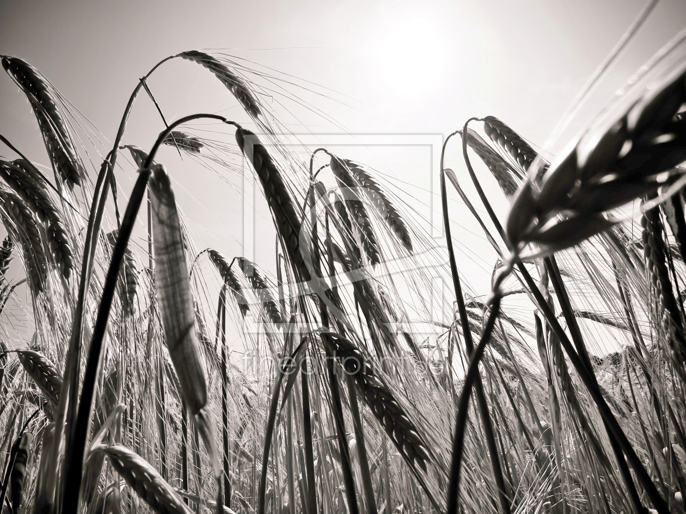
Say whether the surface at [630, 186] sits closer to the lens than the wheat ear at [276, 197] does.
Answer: Yes.
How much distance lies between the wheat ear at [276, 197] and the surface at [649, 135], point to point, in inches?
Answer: 5.9in.
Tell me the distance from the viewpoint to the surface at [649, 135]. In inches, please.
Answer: 5.2in.
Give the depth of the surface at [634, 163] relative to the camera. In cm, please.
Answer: 13.3cm.
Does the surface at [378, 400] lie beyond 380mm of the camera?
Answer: No.
